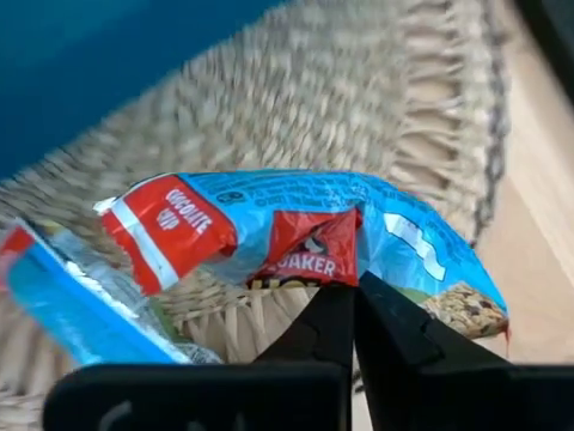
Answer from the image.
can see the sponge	False
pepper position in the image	Can't see any pepper
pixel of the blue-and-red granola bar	<301, 234>
